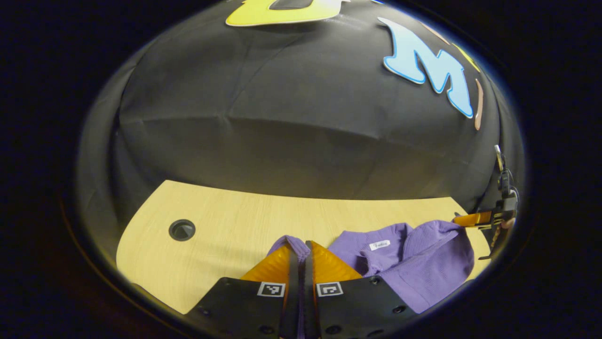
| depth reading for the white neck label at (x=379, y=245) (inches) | 9.4 |
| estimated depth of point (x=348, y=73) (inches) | 9.0 |
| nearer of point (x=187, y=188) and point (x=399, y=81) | point (x=399, y=81) |
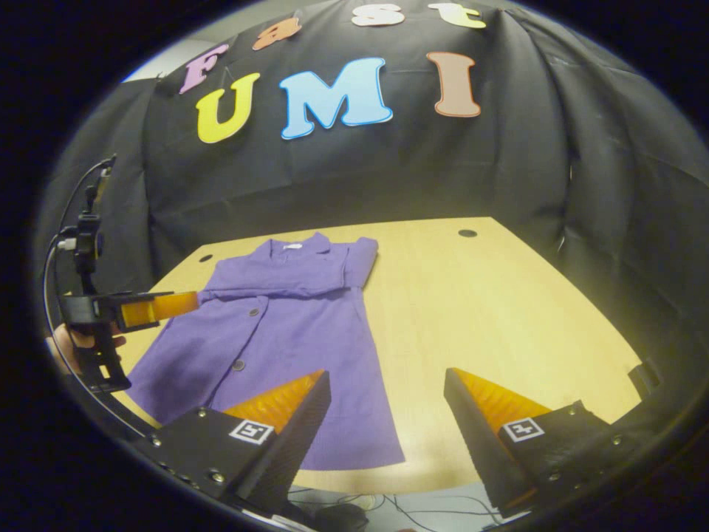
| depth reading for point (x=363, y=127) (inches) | 22.8 |
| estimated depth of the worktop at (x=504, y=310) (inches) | 11.9 |
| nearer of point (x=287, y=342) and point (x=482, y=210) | point (x=287, y=342) |
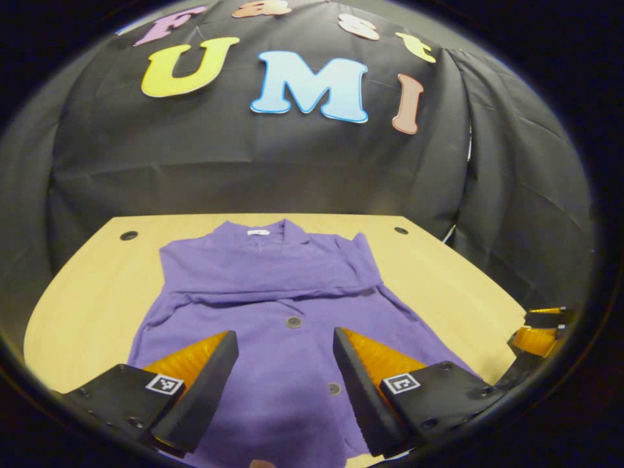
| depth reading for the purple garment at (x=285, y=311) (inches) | 11.4 |
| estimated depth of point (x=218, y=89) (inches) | 17.9 |
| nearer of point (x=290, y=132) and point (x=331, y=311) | point (x=331, y=311) |
